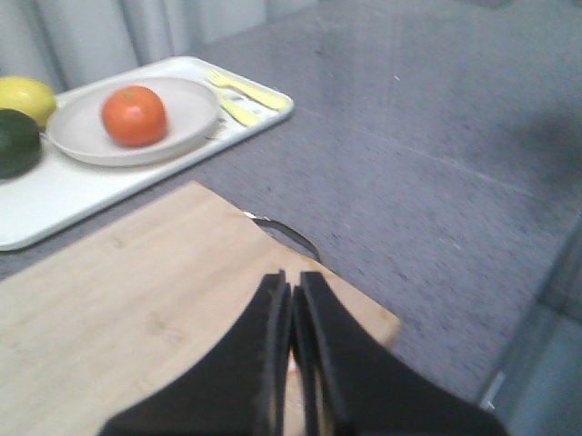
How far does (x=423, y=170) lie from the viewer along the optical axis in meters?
0.46

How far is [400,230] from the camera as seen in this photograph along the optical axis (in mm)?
394

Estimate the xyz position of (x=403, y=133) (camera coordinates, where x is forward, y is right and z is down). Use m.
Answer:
(0.527, 0.132, -0.077)

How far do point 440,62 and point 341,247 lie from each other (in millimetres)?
445

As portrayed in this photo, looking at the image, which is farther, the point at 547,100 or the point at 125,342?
the point at 547,100

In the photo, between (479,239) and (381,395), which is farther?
(479,239)

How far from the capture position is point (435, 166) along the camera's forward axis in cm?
47.0

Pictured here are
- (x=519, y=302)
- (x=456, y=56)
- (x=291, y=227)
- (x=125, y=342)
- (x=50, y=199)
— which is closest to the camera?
(x=125, y=342)

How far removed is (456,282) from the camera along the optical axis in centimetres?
34.4

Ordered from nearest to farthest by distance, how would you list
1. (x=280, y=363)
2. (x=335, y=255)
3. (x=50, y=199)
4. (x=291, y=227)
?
(x=280, y=363) → (x=335, y=255) → (x=291, y=227) → (x=50, y=199)

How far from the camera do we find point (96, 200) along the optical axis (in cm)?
43.0

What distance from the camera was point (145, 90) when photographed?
1.657ft

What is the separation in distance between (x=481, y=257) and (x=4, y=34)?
0.62 metres

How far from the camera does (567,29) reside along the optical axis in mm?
784

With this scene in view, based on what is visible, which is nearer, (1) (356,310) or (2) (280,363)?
(2) (280,363)

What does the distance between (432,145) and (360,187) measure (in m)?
0.12

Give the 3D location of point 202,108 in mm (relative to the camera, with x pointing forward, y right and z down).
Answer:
(583, -117, -117)

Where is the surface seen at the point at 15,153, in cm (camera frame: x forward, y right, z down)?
(45.6, -28.1, -4.5)

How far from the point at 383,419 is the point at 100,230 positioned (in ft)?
1.23

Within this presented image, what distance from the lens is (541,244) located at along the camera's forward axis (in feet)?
1.22

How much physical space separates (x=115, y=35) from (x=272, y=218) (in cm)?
45.2

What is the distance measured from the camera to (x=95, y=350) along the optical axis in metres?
0.30

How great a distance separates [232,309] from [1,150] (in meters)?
0.31
